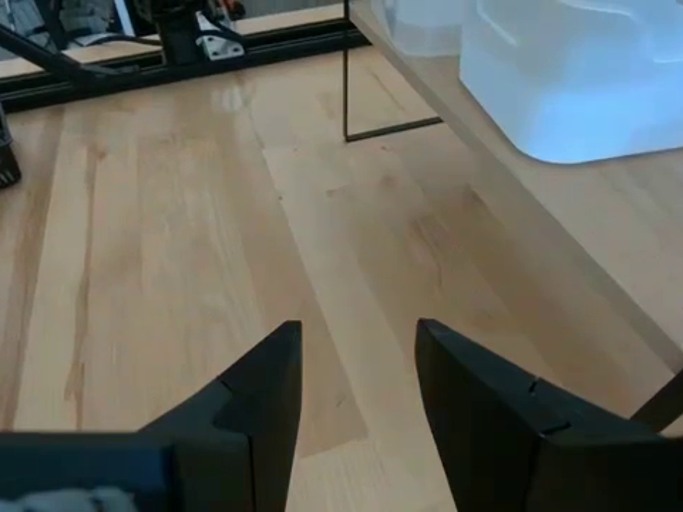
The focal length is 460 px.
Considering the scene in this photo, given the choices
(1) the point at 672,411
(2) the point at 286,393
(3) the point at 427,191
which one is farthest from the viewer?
(3) the point at 427,191

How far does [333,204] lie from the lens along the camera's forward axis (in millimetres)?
452

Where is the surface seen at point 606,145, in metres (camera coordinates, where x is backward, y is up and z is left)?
(-0.251, 0.059, -0.140)

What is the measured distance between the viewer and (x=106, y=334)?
35.1cm

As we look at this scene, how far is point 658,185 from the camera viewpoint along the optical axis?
24.5cm

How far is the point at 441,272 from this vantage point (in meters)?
0.394

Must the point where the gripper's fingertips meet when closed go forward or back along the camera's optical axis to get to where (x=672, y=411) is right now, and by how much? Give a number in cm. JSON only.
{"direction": "forward", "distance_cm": 8.7}

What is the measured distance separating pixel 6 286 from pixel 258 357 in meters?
0.411

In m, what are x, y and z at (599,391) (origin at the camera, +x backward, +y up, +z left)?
(-0.323, -0.093, -0.176)

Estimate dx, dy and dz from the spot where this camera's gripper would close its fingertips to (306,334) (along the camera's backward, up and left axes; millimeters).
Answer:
(-243, -42, 31)

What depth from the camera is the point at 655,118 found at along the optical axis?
0.245 meters

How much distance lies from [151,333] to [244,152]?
9.40 inches

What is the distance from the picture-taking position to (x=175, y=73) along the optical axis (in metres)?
0.611

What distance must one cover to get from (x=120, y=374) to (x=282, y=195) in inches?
8.83

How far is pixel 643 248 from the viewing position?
216 millimetres

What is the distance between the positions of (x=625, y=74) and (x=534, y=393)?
211 millimetres

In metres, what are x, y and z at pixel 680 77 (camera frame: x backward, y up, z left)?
(-0.228, 0.085, -0.161)

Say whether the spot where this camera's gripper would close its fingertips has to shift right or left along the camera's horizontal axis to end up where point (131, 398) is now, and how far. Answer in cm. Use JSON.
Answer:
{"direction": "left", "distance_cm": 15.3}

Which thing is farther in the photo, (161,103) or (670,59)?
(161,103)

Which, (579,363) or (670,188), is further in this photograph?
(579,363)

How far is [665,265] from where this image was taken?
21.0 centimetres

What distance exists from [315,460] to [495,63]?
26.2 cm

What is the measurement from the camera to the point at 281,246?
0.414m

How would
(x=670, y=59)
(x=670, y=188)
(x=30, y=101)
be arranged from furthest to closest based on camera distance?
(x=30, y=101) > (x=670, y=188) > (x=670, y=59)

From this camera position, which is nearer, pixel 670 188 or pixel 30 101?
pixel 670 188

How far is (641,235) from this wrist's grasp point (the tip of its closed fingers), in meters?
0.178

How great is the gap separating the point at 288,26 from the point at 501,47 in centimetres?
53.4
